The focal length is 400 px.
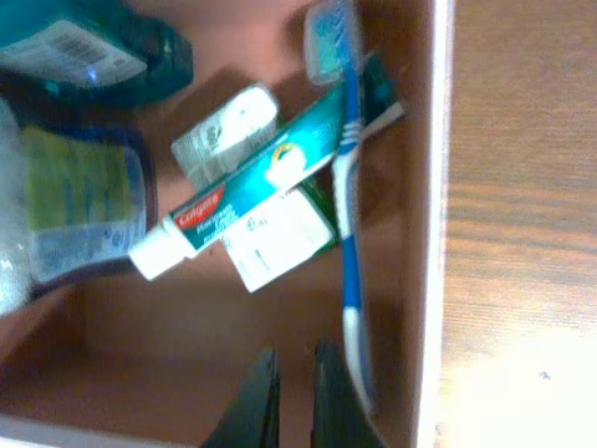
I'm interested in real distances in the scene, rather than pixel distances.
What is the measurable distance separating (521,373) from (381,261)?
89mm

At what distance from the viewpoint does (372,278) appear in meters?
0.21

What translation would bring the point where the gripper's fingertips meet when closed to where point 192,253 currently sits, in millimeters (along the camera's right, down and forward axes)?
(-40, -22, 73)

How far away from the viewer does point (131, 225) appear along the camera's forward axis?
0.20 meters

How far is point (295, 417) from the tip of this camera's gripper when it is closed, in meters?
0.11

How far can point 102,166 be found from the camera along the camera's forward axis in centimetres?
18.0

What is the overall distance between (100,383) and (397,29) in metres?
0.24

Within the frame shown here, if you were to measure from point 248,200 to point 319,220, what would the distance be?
34mm

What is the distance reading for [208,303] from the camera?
232 mm

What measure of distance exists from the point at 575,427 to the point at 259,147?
20.7 centimetres

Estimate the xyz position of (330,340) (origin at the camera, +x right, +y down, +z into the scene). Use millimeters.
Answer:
(17, 63, 222)

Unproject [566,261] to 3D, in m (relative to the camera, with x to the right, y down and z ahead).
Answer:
(0.129, 0.018, 0.200)

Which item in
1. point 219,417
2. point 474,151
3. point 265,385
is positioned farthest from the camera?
point 474,151

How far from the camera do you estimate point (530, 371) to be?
207 millimetres

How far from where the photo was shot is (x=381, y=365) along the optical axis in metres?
0.22

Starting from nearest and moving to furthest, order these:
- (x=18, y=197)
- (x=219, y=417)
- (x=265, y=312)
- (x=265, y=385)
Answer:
(x=265, y=385) < (x=18, y=197) < (x=219, y=417) < (x=265, y=312)

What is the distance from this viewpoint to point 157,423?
0.563ft

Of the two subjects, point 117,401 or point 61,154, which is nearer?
point 61,154

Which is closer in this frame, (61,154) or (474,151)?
(61,154)

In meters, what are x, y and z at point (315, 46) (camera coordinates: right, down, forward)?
(0.007, -0.081, 0.183)

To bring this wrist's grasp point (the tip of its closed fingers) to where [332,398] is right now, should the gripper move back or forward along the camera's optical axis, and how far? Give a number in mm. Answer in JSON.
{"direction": "back", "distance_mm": 26}

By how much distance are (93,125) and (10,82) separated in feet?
0.21

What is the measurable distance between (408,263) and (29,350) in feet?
0.66

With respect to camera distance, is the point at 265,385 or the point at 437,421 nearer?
the point at 265,385

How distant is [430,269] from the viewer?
124 mm

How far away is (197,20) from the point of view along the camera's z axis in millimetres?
219

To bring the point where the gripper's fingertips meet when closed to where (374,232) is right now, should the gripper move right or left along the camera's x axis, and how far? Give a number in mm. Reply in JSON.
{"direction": "right", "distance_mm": 45}
